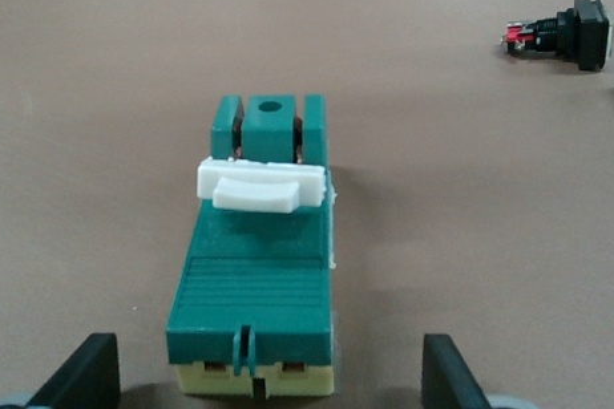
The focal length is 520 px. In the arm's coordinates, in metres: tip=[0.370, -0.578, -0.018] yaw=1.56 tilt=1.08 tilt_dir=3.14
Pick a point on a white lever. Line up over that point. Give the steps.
White lever: pixel (254, 183)
Going straight down, the gripper lands at: (269, 365)
Gap right in the picture ≈ -0.001 m
Gap up in the picture ≈ 0.020 m
Picture right, in the arm's axes = (cos(yaw), sin(yaw)) = (cos(1.56), sin(1.56)) = (0.011, 1.000)
Picture up, in the arm's axes = (-sin(yaw), cos(yaw)) = (-1.000, 0.011)
Move = gap right * picture right + gap up * picture up = -0.001 * (0.011, 1.000) + 0.020 * (-1.000, 0.011) = (-0.020, -0.001) m
New position = tip + move = (0.370, -0.578) + (-0.020, -0.001) = (0.350, -0.579) m
Distance to move = sqrt((-0.020)^2 + (-0.001)^2) = 0.02002 m
Lined up before moving (within 0.02 m)? 0.02002 >= 0.02, so no
